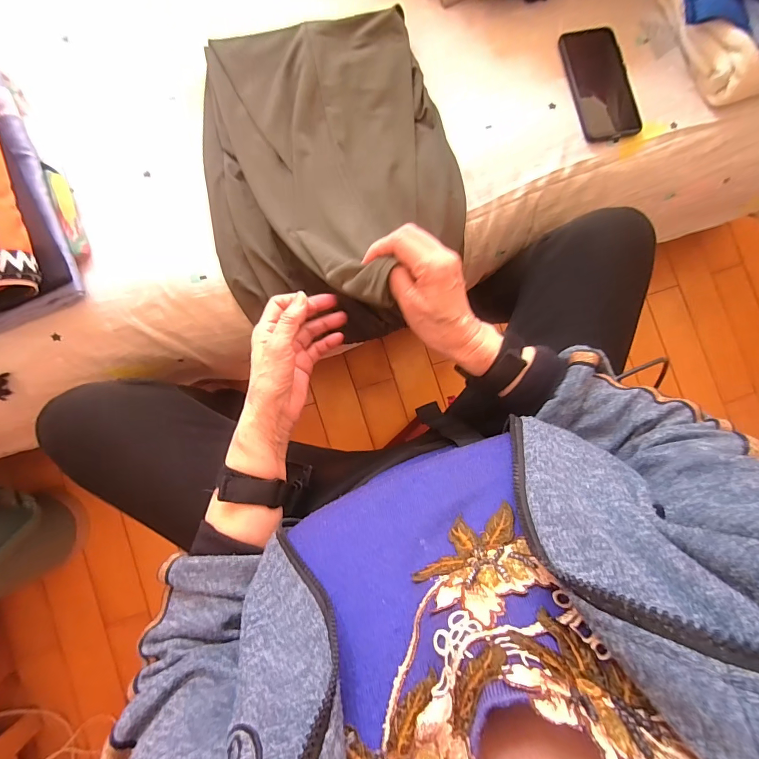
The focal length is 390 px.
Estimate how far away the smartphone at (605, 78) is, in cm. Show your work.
Opposite edges: (582, 30), (615, 141)
True size across the view ≈ 15.4 cm
Size in pixels = √((615 - 582)² + (141 - 30)²) = 116 px
Depth = focal length × true size / size in pixels = 390 × 15.4 / 116 = 51.8 cm
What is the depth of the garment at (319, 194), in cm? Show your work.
Opposite edges: (356, 15), (356, 342)
True size across the view ≈ 35.9 cm
Size in pixels = 342 - 15 = 327 px
Depth = focal length × true size / size in pixels = 390 × 35.9 / 327 = 42.8 cm
